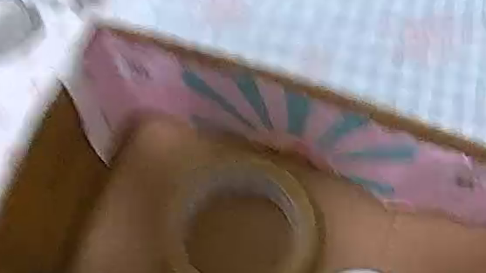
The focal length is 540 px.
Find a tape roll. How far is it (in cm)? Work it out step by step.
Position in the image: (244, 176)
Opposite edges: (166, 250), (316, 215)
Span in the image = √((316 − 166)² + (250 − 215)²) = 154 px
True span ≈ 9.9 cm
Distance = focal length × true span / span in the image = 540 × 9.9 / 154 = 34.7 cm
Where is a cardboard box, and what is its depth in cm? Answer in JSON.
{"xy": [457, 219], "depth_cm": 33.9}
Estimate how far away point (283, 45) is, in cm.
40.3
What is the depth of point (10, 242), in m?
0.287
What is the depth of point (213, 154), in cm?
37.1
